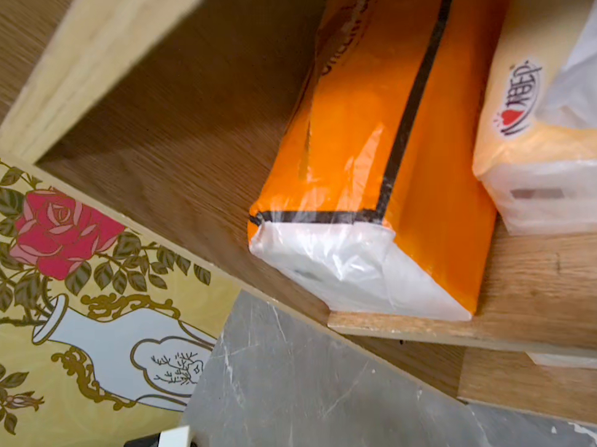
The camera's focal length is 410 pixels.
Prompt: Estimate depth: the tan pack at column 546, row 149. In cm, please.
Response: I'd say 12.1 centimeters.

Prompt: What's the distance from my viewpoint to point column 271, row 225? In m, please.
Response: Roughly 0.167 meters from the viewpoint.

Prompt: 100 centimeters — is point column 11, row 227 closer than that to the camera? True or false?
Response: True

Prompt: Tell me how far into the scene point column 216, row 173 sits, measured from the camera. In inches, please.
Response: It's 7.9 inches away.

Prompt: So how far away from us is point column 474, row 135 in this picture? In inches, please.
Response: Somewhere near 6.1 inches.

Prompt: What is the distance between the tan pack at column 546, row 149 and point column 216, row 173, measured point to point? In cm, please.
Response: Somewhere around 13.6 centimeters.

